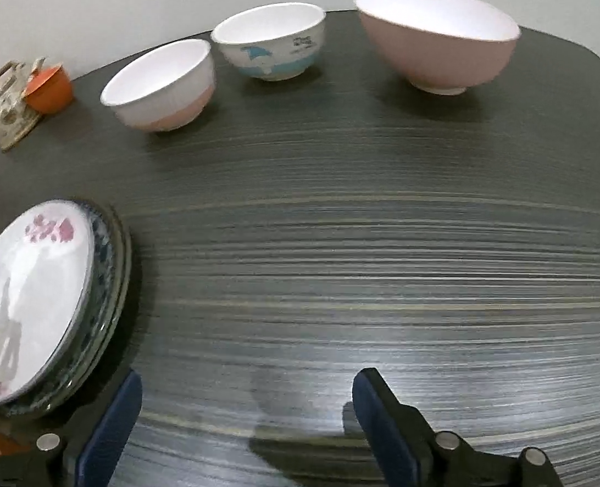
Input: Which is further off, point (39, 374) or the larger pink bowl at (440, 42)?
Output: larger pink bowl at (440, 42)
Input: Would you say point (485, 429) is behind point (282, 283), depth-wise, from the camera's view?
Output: No.
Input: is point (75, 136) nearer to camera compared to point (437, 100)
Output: No.
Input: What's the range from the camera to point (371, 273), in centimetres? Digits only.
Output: 19.8
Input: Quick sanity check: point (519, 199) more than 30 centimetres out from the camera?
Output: No.
